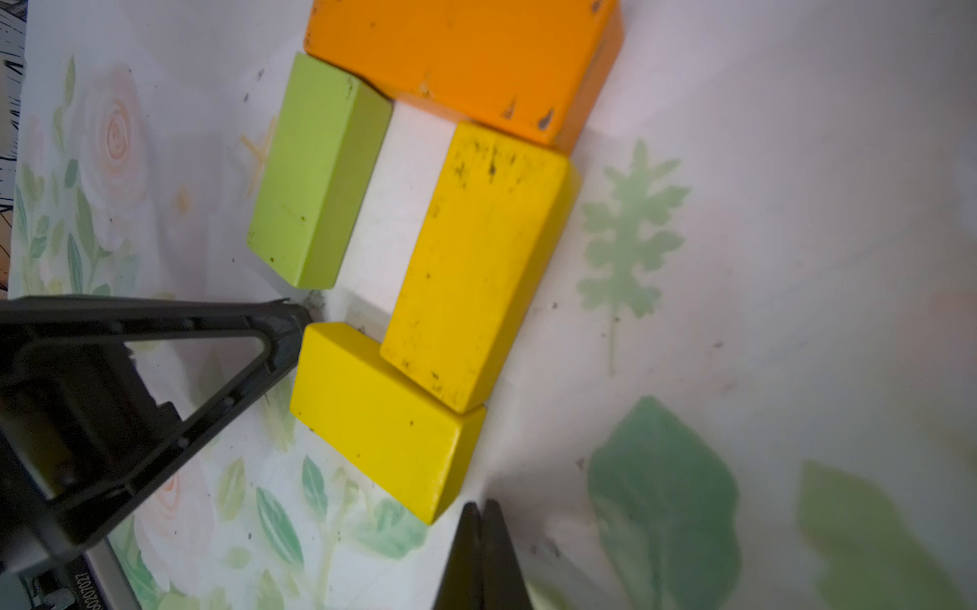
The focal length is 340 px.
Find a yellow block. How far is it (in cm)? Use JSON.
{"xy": [507, 189], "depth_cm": 7.5}
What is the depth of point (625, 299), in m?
0.08
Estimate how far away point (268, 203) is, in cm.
11.0
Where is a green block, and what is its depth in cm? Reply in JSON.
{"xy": [334, 117], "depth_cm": 9.6}
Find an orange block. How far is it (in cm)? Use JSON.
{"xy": [510, 64], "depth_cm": 7.3}
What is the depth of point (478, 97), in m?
0.08
